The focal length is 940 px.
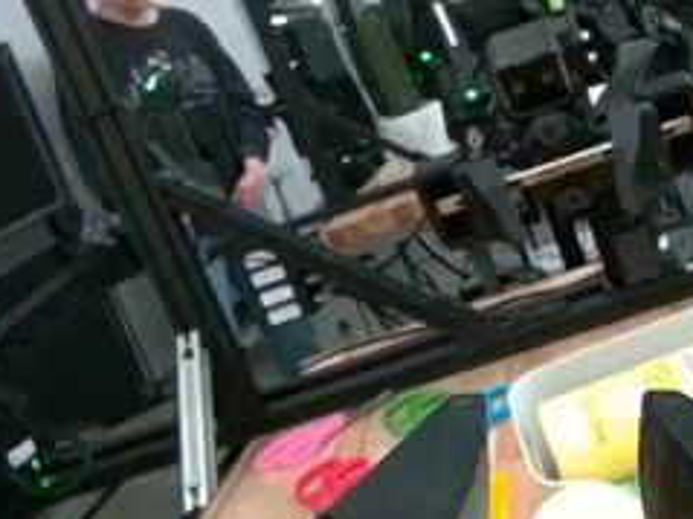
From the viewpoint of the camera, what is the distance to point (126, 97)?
0.793m

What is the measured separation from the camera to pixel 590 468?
1.297 ft

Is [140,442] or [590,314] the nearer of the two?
[590,314]

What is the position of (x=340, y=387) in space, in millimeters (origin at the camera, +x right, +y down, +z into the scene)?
(-3, 108, 807)

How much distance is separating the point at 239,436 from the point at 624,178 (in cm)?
42.4

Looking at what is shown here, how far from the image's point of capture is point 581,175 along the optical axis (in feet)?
1.937

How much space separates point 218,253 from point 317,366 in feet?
0.450

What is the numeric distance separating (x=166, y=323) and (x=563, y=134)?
439 millimetres

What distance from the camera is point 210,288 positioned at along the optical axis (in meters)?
0.810

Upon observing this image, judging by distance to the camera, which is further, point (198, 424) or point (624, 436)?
point (198, 424)

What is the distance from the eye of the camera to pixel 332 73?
2.829 meters

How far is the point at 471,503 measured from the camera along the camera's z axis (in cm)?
8.1

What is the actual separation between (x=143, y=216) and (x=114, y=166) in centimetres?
4.4

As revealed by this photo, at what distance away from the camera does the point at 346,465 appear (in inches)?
26.80

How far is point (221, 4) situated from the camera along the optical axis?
286.6cm

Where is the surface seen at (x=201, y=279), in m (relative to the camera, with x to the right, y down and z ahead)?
(-0.116, 0.017, 0.804)

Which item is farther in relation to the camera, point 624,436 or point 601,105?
point 601,105

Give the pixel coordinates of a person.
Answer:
(169, 59)
